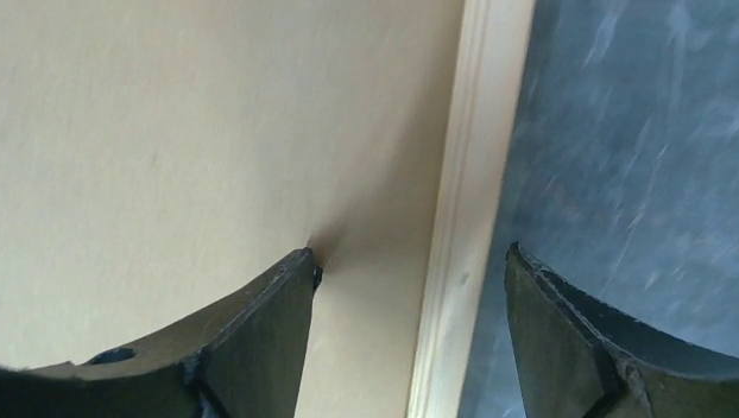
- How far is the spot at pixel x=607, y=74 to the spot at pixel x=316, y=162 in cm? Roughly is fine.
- around 8 centimeters
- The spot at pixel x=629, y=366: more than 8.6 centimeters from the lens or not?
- no
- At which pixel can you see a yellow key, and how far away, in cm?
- This photo doesn't show any yellow key.
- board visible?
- yes
